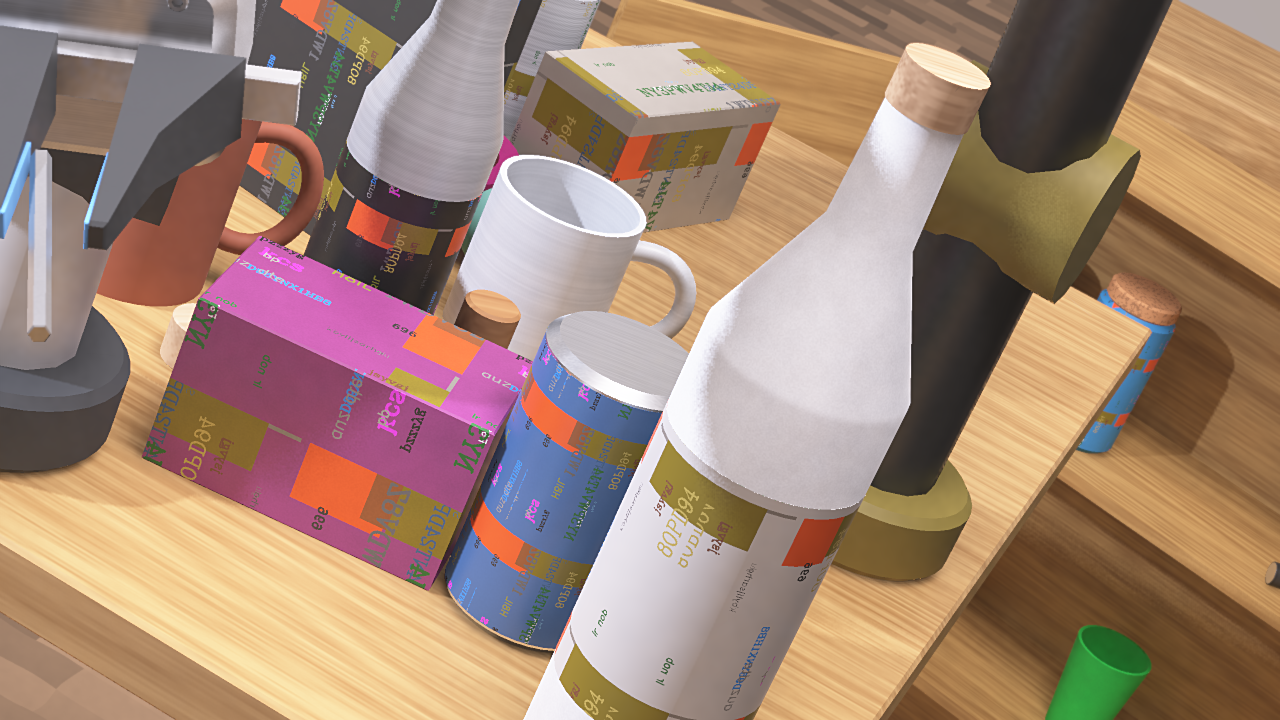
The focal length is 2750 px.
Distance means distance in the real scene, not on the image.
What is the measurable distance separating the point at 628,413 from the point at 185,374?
0.585 feet

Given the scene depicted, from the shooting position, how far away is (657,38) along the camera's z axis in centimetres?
227.0

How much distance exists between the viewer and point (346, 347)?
106.2 cm

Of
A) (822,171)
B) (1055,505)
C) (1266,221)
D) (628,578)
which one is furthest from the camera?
(1055,505)

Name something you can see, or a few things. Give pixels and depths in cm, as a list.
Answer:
- can (560, 474): 103.4 cm
- mug (561, 252): 123.9 cm

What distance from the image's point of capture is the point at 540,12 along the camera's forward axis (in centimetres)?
143.2

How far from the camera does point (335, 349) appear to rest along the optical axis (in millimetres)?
1057

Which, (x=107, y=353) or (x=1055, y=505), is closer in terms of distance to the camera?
(x=107, y=353)

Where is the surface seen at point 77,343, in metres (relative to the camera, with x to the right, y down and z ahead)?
(-0.216, -0.006, 1.058)

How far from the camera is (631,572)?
0.955 metres

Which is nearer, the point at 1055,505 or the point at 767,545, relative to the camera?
the point at 767,545

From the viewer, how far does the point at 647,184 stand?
143.4 centimetres

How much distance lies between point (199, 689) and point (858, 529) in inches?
13.44

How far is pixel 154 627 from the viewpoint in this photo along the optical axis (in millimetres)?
991

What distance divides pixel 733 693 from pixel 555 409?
0.133 metres

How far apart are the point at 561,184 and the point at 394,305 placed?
20.9 cm

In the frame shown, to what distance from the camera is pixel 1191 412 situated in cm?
252.2

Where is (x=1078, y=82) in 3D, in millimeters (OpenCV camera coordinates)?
(179, -113, 1121)
